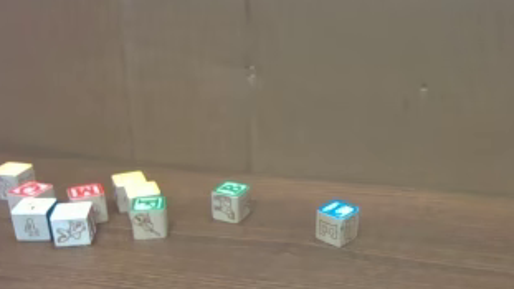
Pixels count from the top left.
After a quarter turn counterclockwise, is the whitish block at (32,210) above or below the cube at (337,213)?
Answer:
Below
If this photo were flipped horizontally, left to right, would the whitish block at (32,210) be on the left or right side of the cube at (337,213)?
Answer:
Right
